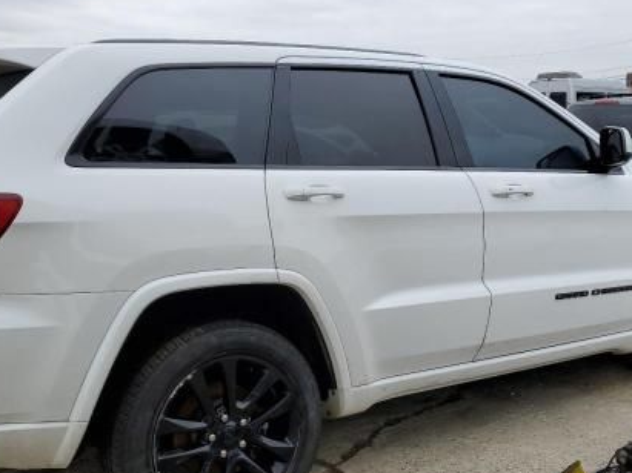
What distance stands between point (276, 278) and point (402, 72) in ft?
4.07

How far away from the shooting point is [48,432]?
2.51m

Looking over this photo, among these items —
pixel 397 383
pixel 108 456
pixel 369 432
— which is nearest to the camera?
pixel 108 456

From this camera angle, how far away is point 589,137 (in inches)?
158

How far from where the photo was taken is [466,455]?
354 cm

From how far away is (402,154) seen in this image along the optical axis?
3.35 m

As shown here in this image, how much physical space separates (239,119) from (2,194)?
3.09ft

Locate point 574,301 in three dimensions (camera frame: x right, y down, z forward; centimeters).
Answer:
(126, 32, 374)

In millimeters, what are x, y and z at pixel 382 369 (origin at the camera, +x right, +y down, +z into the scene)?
(274, 550, 3173)

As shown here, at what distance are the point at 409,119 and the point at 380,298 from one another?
0.86 metres

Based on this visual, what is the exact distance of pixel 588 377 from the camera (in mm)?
4606

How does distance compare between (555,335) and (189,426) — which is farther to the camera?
(555,335)

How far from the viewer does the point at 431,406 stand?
164 inches

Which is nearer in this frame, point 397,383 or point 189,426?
point 189,426

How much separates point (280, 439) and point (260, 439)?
4.4 inches

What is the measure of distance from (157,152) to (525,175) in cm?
176

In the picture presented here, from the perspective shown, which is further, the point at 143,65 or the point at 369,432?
the point at 369,432

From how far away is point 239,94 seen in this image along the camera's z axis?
302 cm

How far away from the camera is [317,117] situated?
10.5 ft

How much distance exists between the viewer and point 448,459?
350 cm

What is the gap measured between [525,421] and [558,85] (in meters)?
17.9

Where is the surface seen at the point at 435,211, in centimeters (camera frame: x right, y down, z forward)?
(51, -11, 326)

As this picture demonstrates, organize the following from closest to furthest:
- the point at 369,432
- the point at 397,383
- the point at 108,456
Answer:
the point at 108,456, the point at 397,383, the point at 369,432
